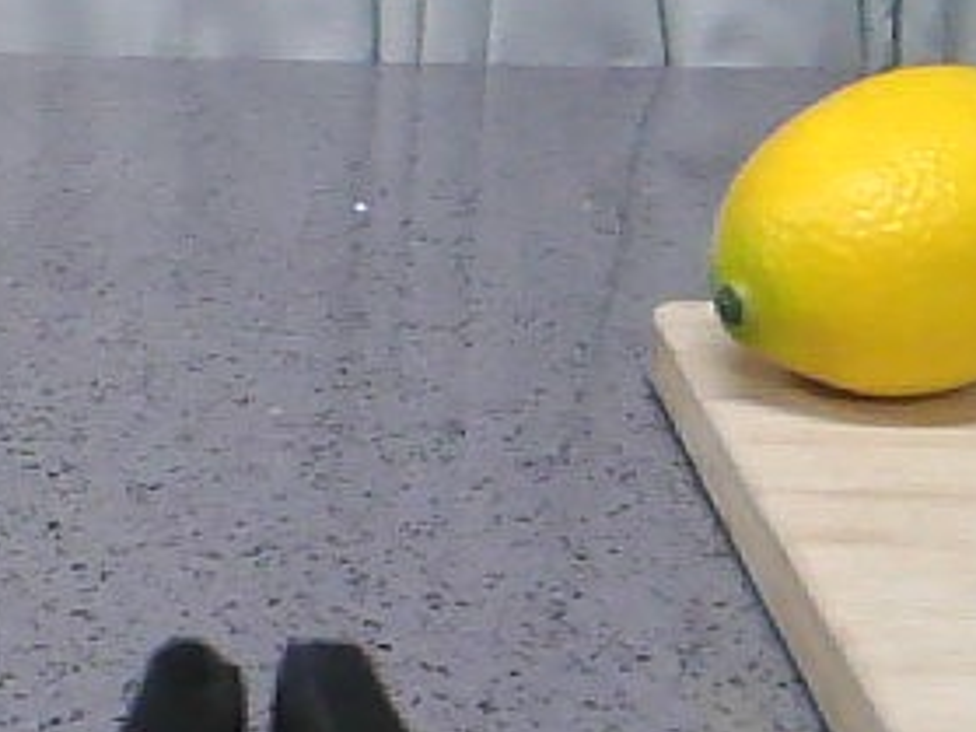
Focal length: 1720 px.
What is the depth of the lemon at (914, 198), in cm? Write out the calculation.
Real span ≈ 6.9 cm
Opposite edges: (914, 68), (914, 397)
Span in the image = 397 - 68 = 329 px
Depth = focal length * real span / span in the image = 1720 * 6.9 / 329 = 36.1 cm
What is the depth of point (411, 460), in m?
0.378
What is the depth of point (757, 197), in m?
0.355
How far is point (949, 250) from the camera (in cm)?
33.7
